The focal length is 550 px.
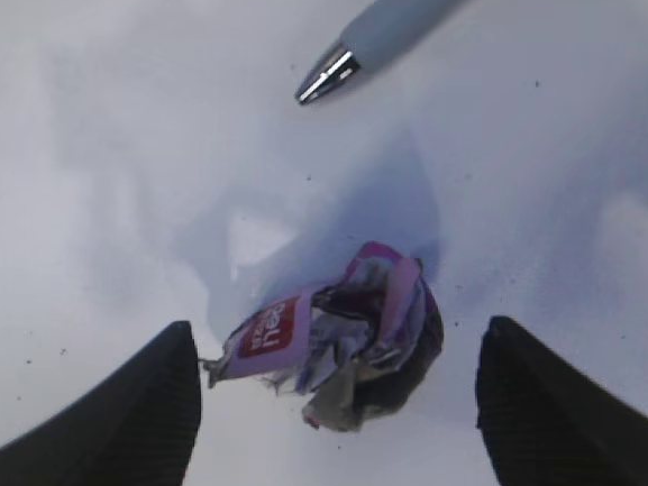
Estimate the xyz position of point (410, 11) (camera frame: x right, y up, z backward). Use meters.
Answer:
(0.018, 0.049, -0.114)

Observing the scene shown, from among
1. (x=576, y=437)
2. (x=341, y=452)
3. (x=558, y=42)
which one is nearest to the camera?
(x=576, y=437)

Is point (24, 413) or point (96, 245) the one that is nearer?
point (96, 245)

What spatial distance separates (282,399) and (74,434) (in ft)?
0.272

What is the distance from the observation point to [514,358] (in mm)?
98

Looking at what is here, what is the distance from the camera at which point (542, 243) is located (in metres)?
0.132

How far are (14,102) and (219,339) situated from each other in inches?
3.15

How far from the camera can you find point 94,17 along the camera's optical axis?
130mm

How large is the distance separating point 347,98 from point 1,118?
8.8cm

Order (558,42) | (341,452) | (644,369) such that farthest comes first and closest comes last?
(341,452) → (644,369) → (558,42)

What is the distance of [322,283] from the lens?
13.9cm

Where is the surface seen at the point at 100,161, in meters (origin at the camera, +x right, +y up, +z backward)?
(-0.057, 0.021, -0.142)

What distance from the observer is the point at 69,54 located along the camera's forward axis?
5.28 inches

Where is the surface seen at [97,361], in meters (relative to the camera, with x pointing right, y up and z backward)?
(-0.064, -0.034, -0.162)

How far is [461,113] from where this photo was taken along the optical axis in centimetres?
12.5

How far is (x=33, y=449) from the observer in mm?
75

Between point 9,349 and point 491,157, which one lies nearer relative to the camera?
point 491,157

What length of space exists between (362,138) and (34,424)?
0.131 m

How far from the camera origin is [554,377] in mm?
91

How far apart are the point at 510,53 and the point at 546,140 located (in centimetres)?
2.1

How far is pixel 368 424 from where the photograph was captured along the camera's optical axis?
15.5 centimetres

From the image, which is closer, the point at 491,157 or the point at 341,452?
the point at 491,157
